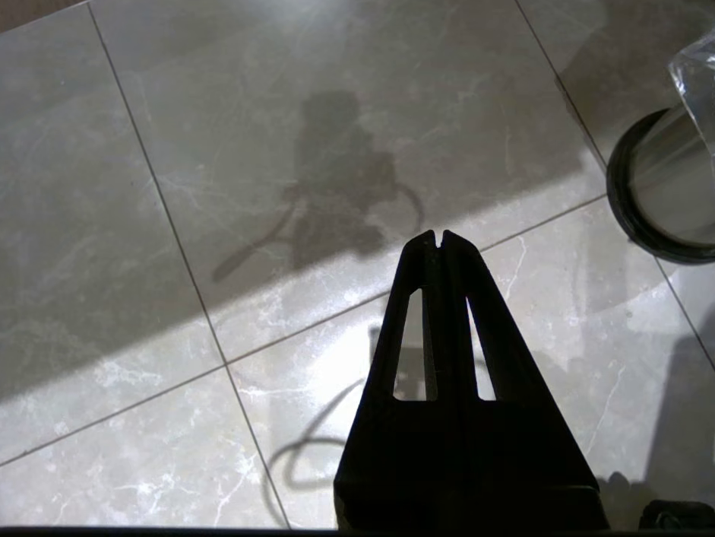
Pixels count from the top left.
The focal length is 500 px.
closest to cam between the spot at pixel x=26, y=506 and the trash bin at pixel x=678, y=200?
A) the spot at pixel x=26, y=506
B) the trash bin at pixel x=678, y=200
B) the trash bin at pixel x=678, y=200
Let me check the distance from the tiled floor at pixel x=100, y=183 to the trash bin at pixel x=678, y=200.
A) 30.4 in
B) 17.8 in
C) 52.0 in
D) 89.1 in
A) 30.4 in
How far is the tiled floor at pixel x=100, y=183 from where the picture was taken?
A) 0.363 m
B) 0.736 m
B) 0.736 m
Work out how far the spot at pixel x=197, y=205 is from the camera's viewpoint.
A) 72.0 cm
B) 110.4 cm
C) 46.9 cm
A) 72.0 cm
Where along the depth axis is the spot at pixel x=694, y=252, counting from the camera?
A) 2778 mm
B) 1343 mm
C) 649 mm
C) 649 mm
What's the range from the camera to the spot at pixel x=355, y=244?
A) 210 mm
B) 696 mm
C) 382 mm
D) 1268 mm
B) 696 mm
